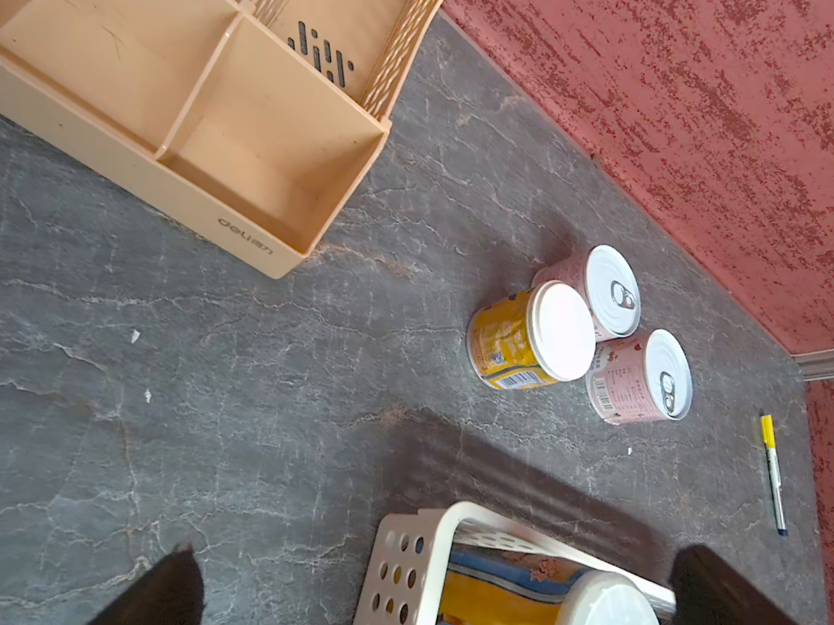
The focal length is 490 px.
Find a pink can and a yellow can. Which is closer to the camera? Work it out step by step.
Pink can: at (638, 378), depth: about 42.2 cm
Yellow can: at (531, 336), depth: about 33.0 cm
Compare the depths: 33.0 < 42.2
Answer: yellow can
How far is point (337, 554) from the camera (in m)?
0.285
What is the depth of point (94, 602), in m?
0.216
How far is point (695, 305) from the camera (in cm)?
63.7
